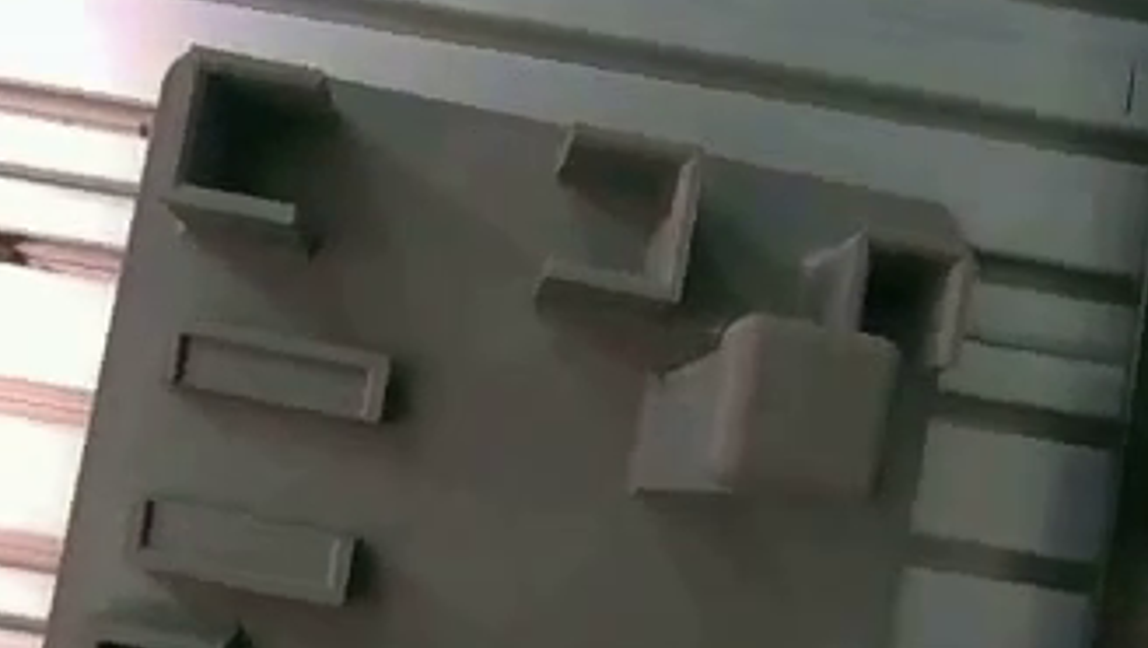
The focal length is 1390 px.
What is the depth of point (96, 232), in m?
0.372
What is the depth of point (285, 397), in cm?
35.5
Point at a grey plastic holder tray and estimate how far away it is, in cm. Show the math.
Pixel: (512, 432)
Edge pixels: (91, 433), (894, 597)
Size in pixels = √((894 − 91)² + (597 − 433)²) = 820 px
True size ≈ 21.5 cm
Distance from the camera = focal length × true size / size in pixels = 1390 × 21.5 / 820 = 36.4 cm
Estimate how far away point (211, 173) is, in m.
0.345
